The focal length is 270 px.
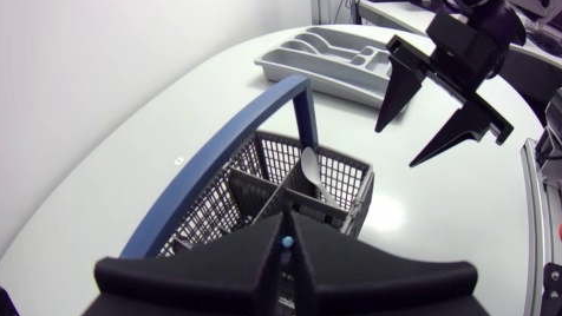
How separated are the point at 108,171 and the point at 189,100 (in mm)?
261

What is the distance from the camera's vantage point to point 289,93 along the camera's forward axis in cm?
20.1

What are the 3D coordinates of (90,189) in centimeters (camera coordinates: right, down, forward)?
(-39.1, 6.6, 44.5)

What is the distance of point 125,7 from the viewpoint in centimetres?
50.4

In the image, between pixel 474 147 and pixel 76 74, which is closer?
pixel 474 147

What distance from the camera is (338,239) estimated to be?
0.07 meters

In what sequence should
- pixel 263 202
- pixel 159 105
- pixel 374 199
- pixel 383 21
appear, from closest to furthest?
pixel 263 202, pixel 374 199, pixel 159 105, pixel 383 21

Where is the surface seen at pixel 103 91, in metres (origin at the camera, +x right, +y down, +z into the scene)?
(-0.438, -0.161, 0.539)

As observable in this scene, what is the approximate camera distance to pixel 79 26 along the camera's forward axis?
41.9cm

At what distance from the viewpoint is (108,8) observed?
0.46 m

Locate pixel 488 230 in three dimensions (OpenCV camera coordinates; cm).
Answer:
(30.1, 10.8, 29.4)

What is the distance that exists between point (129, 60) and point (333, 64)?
0.51 meters

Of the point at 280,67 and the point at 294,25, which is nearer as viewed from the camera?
the point at 280,67

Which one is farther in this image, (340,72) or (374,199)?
(340,72)

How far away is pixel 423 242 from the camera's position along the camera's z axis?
12.08 inches

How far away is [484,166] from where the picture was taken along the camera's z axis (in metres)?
0.37

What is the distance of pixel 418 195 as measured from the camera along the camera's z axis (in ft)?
1.18

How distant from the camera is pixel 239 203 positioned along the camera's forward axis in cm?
32.2

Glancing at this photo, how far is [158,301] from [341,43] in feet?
2.63

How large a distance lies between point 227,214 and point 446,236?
0.29 metres

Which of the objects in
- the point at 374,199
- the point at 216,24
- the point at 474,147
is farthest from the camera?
the point at 216,24

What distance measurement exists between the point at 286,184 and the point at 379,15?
1212 millimetres

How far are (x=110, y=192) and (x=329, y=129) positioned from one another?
0.43m
